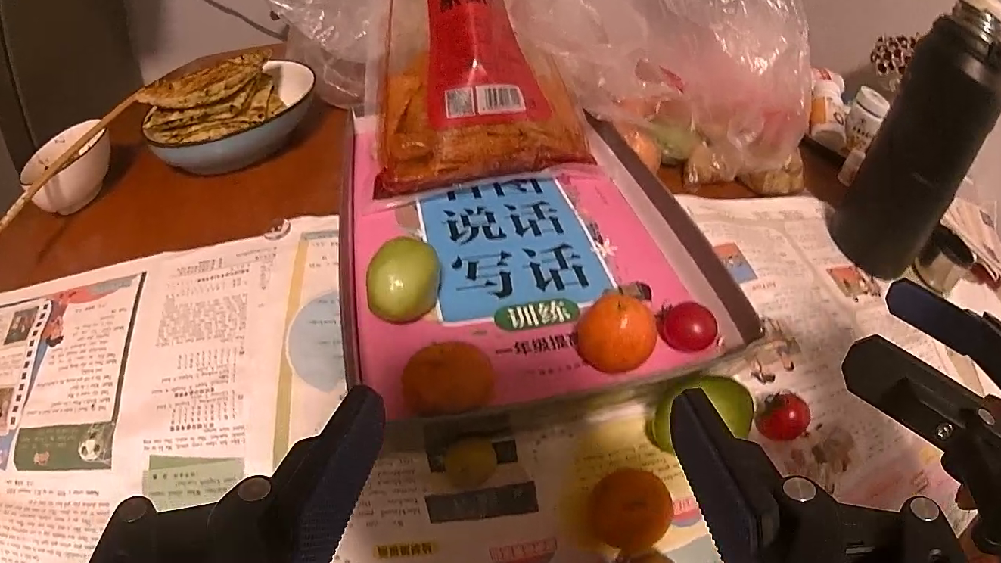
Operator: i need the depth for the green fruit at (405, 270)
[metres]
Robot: 0.237m
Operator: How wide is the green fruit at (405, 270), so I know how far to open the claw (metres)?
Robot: 0.040m
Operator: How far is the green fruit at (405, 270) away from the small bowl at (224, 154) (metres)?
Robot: 0.228m
